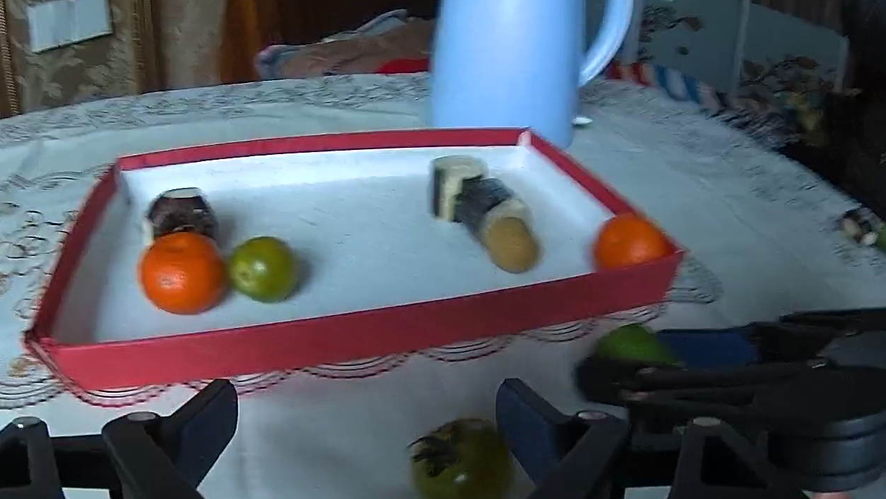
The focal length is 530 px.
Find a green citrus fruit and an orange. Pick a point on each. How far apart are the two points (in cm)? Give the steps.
Green citrus fruit: at (261, 267), depth ≈ 24.5 cm
Orange: at (180, 267), depth ≈ 23.6 cm
Gap across the image ≈ 3.8 cm
Depth gap = 24.5 - 23.6 = 0.9 cm
Straight-line distance = sqrt(gap across the image^2 + depth gap^2) = sqrt(3.8^2 + 0.9^2) = 3.9 cm
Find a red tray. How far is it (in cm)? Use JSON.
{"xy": [347, 198], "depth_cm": 35.8}
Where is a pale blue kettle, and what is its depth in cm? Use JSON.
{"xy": [512, 61], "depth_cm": 43.4}
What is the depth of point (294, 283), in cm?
25.8
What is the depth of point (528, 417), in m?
0.111
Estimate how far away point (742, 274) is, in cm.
29.7
